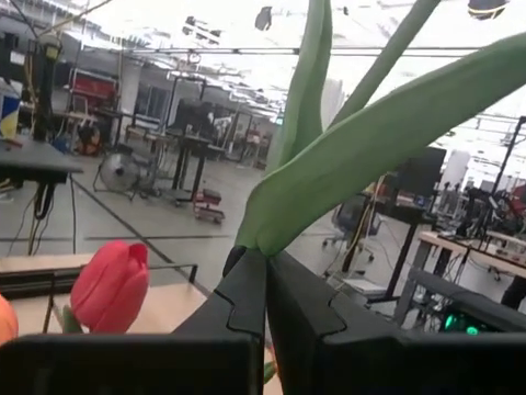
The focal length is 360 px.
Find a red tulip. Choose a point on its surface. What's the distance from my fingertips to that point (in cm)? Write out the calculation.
Where the fingertips would meet: pixel (264, 259), depth: about 10.9 cm
Red tulip: pixel (109, 292), depth: about 16.9 cm
Ahead = object depth - fingertip depth = 16.9 - 10.9 = 6.0 cm
Right of the fingertips: about -6.8 cm
Down from the fingertips: about 2.6 cm
Straight-line distance = sqrt(ahead^2 + right^2 + down^2) = sqrt(6.0^2 + (-6.8)^2 + 2.6^2) = 9.4 cm
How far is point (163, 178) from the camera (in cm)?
493.4
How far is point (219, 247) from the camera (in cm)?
377.4
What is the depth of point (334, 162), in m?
0.101
